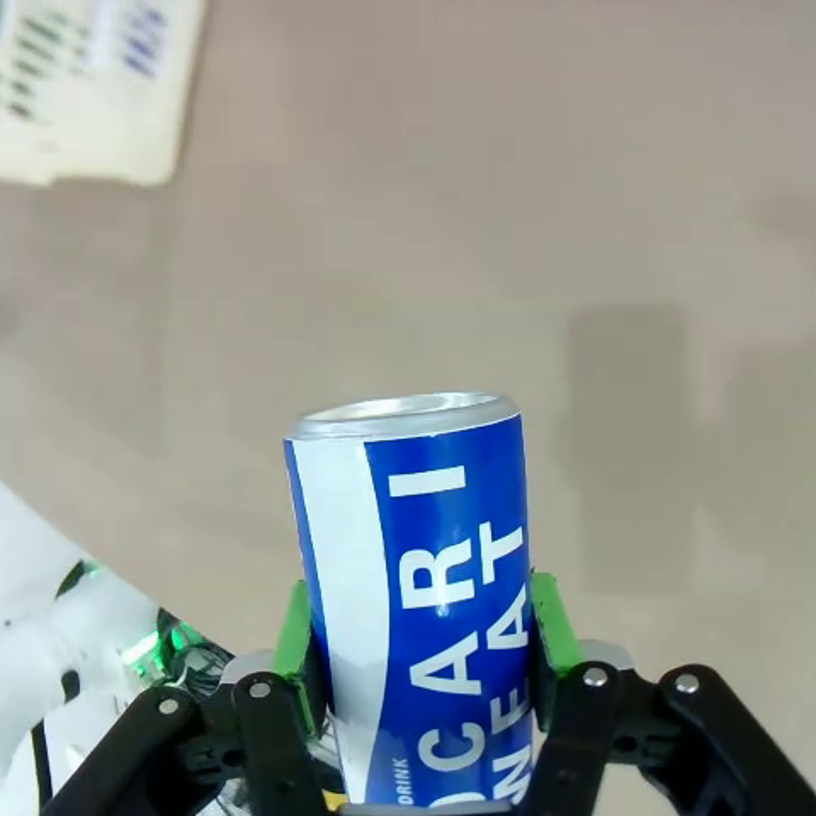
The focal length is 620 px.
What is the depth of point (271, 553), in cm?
40.1
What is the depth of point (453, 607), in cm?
10.4
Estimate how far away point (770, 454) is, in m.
0.242
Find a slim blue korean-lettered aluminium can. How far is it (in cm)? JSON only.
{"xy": [408, 483], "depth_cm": 10.0}
